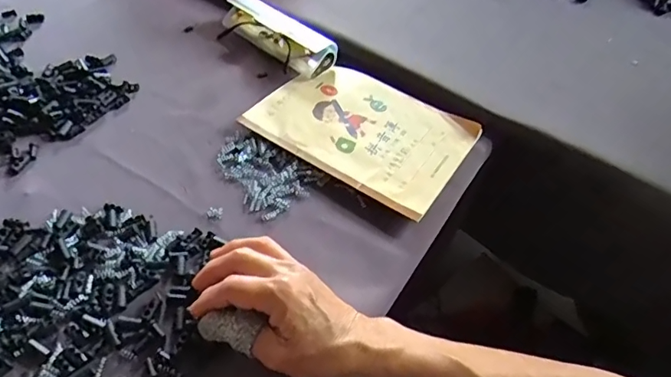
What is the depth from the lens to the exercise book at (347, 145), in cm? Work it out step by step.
Opposite edges: (281, 86), (451, 178)
Real size across the line of sight ≈ 19.7 cm
Apparent size = √((451 − 281)² + (178 − 86)²) = 193 px
Focal length ≈ 480 px
Depth = focal length × real size / apparent size = 480 × 19.7 / 193 = 49.0 cm
